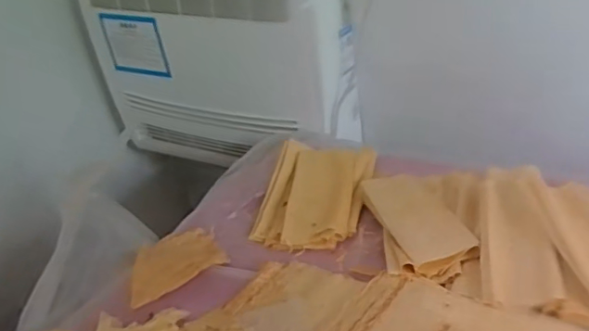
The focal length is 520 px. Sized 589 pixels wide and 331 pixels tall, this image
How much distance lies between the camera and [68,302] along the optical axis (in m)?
0.812

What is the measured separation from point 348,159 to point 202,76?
51.0 cm

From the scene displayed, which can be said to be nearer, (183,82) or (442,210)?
(442,210)

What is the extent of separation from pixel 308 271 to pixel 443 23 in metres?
0.669

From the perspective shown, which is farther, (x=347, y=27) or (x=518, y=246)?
(x=347, y=27)

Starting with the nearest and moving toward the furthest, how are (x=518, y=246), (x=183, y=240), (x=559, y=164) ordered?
1. (x=518, y=246)
2. (x=183, y=240)
3. (x=559, y=164)

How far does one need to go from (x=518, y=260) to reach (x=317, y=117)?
2.056 ft

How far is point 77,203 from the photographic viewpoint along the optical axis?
2.633ft

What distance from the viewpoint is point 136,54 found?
1.405 metres

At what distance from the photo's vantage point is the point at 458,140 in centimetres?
121.5

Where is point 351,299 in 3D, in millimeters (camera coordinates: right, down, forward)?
(79, 183, 697)

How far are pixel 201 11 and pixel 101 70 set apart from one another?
1.303ft

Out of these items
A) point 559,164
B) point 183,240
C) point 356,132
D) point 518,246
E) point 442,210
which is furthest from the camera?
point 356,132

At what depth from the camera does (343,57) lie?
123.2 centimetres

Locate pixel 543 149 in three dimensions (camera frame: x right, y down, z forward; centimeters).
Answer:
(57.8, -3.8, 113.0)

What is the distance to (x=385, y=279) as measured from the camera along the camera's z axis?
71.0 cm

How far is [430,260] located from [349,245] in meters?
0.155

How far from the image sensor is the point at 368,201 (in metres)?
0.903

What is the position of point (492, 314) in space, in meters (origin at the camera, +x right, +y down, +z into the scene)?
(0.250, 0.189, 0.618)

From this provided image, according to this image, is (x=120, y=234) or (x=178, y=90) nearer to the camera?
(x=120, y=234)

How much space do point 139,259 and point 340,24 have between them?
0.659 meters

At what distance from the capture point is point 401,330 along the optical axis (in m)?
0.620

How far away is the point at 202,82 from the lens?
53.45 inches
